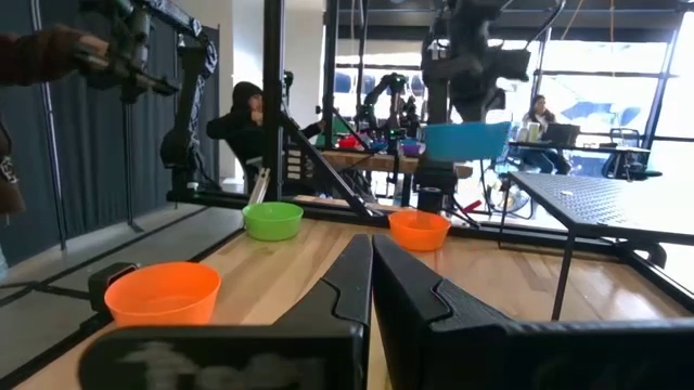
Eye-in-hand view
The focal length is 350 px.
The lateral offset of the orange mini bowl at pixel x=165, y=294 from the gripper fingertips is 24 cm left.
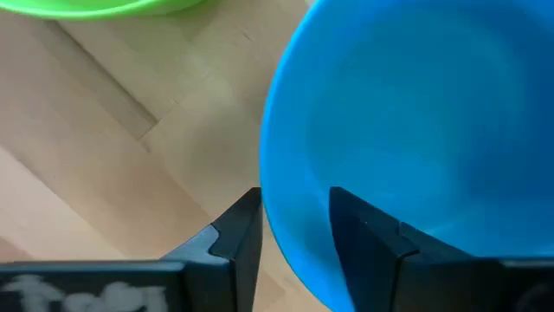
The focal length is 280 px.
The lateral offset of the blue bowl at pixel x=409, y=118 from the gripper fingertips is 4 cm right.
